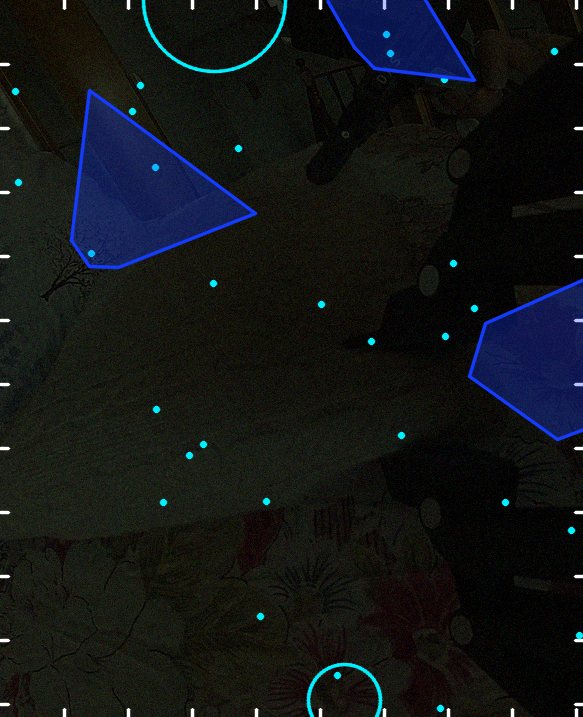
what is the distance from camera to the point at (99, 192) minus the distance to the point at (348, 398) 0.271 meters
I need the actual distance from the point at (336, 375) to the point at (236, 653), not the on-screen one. 0.090 meters
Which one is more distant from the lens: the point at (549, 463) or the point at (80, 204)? the point at (80, 204)
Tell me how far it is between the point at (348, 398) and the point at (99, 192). 0.403 meters
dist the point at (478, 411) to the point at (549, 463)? 0.039 meters
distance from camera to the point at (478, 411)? 0.096 meters
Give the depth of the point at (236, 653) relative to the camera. 0.094 meters
